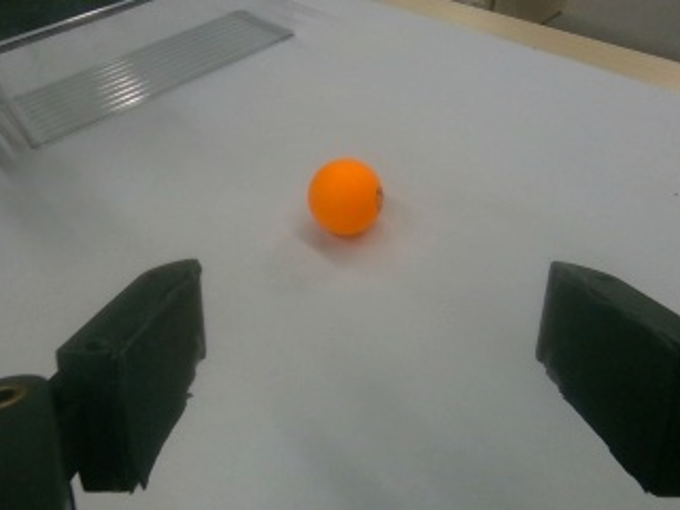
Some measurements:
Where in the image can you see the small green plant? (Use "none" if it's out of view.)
none
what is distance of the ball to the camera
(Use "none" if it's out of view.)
Around 24 cm.
